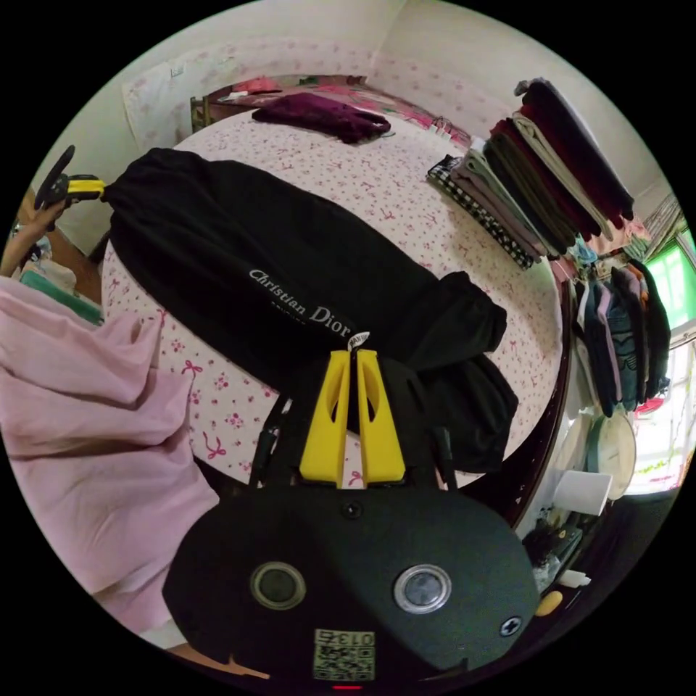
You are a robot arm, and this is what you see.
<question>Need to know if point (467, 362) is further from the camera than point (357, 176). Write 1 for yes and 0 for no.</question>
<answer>0</answer>
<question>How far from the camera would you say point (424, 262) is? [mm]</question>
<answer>approximately 339 mm</answer>
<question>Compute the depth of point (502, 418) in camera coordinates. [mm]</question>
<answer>approximately 291 mm</answer>
